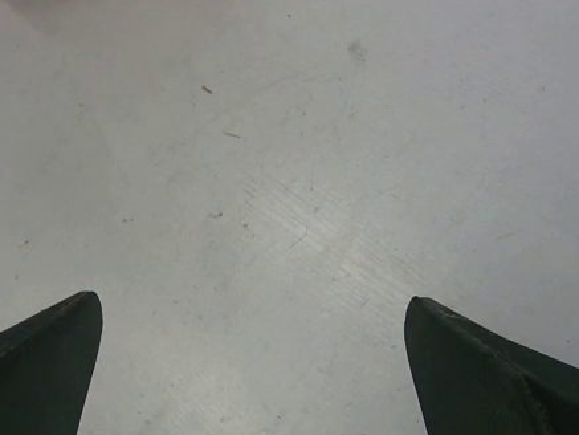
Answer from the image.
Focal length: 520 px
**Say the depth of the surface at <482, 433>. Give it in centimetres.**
9.9 cm

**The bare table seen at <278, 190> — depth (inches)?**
16.2 in

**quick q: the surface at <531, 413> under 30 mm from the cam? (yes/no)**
No

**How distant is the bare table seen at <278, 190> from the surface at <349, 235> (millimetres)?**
66 mm

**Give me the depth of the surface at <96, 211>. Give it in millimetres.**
443 mm

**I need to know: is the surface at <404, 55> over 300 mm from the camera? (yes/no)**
Yes

